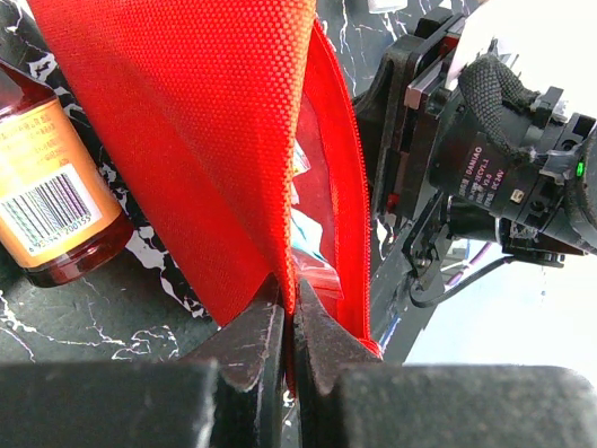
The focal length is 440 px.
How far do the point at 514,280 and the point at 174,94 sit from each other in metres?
0.777

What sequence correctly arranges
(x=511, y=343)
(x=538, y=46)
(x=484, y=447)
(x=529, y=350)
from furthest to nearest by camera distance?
(x=529, y=350) → (x=511, y=343) → (x=538, y=46) → (x=484, y=447)

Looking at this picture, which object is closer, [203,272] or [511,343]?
[203,272]

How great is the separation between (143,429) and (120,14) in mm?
104

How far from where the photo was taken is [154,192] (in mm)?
151

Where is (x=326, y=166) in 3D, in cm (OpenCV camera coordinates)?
(1.1, -2.2, 16.9)

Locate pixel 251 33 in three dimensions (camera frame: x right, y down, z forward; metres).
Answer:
(-0.009, -0.037, 0.086)

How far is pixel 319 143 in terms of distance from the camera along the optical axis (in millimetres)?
166

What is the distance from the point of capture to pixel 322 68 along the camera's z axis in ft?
0.484

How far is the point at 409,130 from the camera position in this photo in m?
0.210

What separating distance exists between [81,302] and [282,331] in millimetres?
136

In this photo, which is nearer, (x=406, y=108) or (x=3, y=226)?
(x=3, y=226)

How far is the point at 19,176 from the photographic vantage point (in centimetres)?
14.4

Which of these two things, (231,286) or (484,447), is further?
(231,286)

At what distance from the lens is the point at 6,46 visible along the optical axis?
0.172 meters

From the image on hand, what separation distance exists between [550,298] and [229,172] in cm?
106.8

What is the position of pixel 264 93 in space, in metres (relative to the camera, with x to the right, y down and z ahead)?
(-0.007, -0.026, 0.089)

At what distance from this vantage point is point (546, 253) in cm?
40.7

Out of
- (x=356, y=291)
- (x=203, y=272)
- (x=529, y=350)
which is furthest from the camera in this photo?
(x=529, y=350)

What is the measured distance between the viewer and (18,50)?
0.574 ft

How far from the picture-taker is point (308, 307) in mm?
110

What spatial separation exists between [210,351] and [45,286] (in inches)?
4.41

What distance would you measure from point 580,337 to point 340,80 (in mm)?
1201
